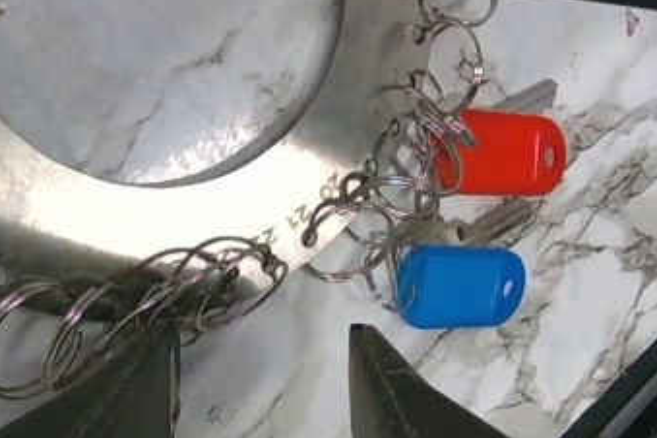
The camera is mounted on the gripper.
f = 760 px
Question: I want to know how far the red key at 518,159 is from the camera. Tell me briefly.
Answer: 205 millimeters, roughly.

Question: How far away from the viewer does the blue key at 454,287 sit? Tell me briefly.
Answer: Approximately 199 millimeters.

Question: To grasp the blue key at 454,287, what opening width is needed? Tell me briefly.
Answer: It's about 22 millimeters across.

